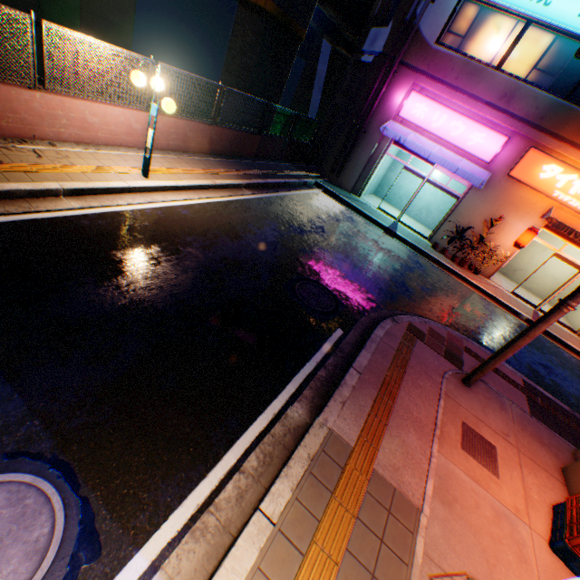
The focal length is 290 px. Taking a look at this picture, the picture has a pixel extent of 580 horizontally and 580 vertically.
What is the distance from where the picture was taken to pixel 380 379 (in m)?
5.20

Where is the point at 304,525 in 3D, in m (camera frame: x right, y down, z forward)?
(0.15, 2.42, 2.99)

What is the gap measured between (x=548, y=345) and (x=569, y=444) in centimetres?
636

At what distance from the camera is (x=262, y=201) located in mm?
10000

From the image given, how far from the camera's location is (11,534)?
7.52ft

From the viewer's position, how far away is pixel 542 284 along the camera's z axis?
1534 centimetres

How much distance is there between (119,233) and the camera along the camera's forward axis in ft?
18.4

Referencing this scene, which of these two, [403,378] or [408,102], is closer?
[403,378]

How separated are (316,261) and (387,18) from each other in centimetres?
1464

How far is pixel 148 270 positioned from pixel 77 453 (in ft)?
10.0

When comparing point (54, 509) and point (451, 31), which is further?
point (451, 31)

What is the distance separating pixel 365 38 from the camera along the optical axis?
1477 centimetres

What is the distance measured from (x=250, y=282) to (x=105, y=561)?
4522mm

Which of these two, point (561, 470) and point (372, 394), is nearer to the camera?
point (372, 394)

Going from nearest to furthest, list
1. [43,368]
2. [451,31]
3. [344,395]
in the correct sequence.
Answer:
[43,368], [344,395], [451,31]

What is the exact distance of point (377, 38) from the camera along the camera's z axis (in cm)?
1367

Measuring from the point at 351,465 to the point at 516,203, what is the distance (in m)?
13.9

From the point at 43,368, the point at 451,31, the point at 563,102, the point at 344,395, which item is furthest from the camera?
the point at 451,31

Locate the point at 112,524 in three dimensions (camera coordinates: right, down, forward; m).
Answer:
(-1.57, 2.07, 2.57)

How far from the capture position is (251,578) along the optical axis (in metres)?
2.52

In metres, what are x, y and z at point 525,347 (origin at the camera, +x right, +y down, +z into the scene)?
(8.00, 1.96, 9.87)

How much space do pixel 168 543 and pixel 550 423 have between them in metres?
7.92

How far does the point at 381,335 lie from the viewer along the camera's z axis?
631cm
